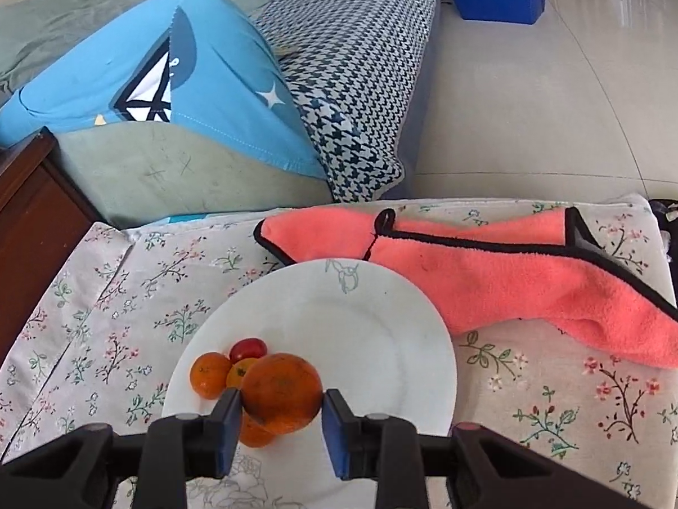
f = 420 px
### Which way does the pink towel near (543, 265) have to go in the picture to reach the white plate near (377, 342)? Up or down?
down

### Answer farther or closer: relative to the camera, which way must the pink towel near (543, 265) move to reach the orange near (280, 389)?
closer

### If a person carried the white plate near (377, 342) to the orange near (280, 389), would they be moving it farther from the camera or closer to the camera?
closer

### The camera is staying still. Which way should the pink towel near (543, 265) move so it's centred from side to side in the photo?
left

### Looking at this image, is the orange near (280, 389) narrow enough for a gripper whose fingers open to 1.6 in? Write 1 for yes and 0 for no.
1

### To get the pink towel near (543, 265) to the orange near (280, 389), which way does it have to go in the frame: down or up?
down

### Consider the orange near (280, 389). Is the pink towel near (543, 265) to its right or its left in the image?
right

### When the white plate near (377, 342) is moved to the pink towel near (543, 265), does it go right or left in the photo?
right

